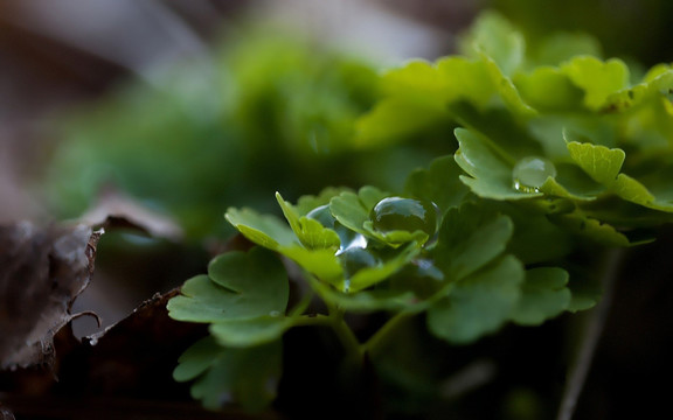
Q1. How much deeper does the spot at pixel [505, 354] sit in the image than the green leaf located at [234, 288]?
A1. Around 3 cm.

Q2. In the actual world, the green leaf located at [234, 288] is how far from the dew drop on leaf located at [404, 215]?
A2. Around 2 cm.

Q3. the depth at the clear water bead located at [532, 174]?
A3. Around 9 cm.

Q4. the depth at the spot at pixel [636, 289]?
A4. Around 12 cm.

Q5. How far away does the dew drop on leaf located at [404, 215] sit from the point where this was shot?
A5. Around 9 cm.

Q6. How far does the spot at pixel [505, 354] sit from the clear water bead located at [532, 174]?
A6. Around 3 cm.

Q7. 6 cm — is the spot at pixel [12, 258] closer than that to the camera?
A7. No.

